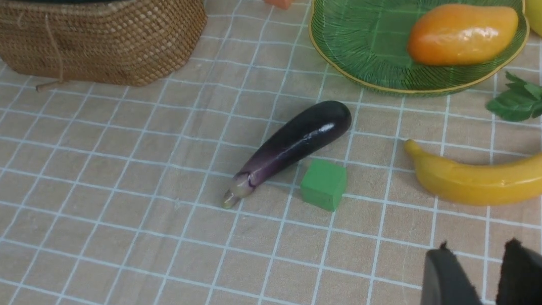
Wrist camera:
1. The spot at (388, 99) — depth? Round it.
0.52 m
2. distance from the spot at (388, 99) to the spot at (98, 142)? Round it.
0.34 m
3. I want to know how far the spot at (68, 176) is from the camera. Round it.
0.54 m
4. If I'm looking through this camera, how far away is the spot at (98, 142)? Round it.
0.56 m
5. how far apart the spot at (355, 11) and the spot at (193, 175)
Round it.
0.30 m
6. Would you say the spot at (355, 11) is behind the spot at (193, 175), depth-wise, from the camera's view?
yep
